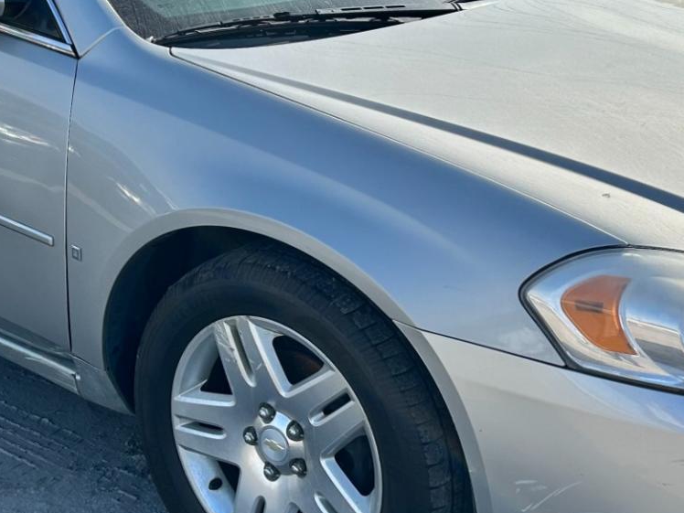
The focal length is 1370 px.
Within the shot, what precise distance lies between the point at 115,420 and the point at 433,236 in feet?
4.63

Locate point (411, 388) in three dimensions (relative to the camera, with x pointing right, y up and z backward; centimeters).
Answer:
(12, -22, -235)

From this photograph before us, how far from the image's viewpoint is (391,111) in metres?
2.52

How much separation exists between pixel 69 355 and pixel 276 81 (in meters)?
0.78

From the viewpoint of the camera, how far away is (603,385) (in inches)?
86.3

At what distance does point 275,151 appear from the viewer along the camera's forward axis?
8.09ft

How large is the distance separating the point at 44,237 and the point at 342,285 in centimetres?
75

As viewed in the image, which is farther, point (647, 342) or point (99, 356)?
point (99, 356)

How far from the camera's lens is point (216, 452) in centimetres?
271

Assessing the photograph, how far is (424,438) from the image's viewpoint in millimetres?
2354

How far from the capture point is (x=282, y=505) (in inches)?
105

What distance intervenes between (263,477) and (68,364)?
1.83 ft

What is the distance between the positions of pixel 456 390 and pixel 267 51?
2.80 ft

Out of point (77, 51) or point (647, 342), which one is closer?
point (647, 342)

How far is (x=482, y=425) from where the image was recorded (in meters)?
2.29

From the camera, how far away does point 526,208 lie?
2286 mm

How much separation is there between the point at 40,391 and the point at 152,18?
1.19 meters

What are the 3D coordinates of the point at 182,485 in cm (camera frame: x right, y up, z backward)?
(-32, -46, -278)

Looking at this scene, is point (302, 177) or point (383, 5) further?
point (383, 5)

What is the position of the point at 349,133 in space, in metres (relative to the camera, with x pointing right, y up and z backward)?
(0.01, 0.22, -2.45)

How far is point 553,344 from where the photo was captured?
2.21 metres
